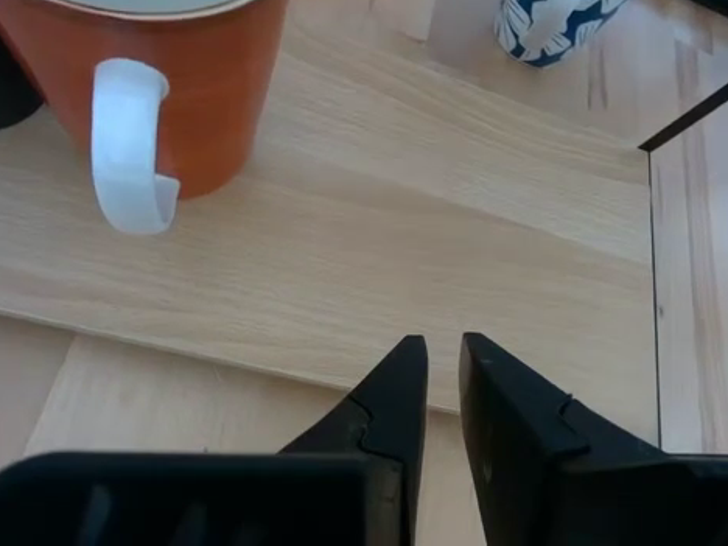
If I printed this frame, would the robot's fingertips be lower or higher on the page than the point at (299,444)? The robot's fingertips are higher in the frame.
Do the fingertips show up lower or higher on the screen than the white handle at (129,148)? The fingertips are lower in the camera image.
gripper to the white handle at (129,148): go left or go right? Left, no doubt.
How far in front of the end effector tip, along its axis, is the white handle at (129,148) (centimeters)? Still 3.7 cm.
